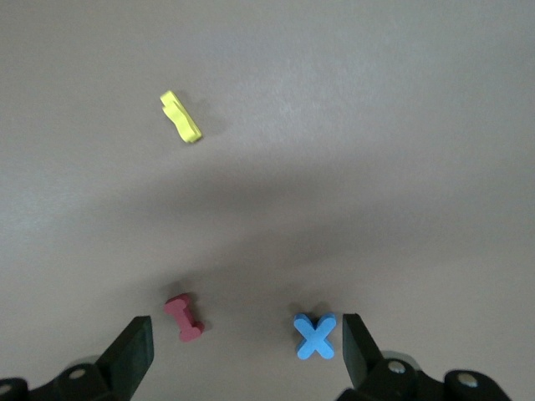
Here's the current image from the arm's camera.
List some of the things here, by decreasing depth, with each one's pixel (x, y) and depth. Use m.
1. blue x-shaped toy: [315, 337], 0.222 m
2. red bone-shaped toy: [177, 307], 0.220 m
3. yellow plastic piece: [173, 109], 0.191 m

